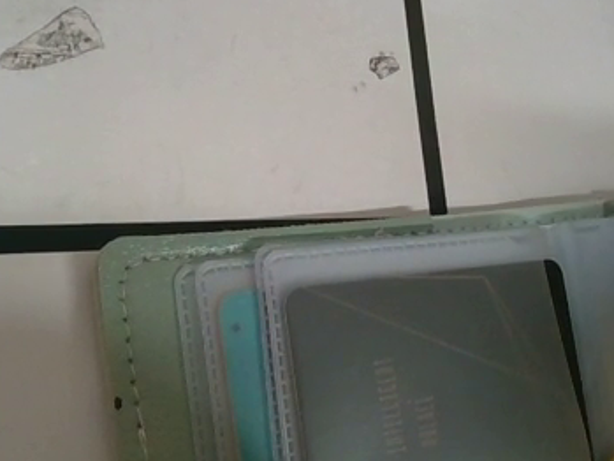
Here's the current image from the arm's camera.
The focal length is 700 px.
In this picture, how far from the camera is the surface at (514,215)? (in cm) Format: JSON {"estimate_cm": 12.8}
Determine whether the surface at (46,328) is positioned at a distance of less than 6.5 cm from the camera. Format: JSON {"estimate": false}
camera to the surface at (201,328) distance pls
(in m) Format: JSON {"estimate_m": 0.100}
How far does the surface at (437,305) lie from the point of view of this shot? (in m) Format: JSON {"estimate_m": 0.115}
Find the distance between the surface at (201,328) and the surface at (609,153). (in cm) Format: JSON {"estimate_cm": 9.9}
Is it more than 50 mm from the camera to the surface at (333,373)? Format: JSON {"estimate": true}
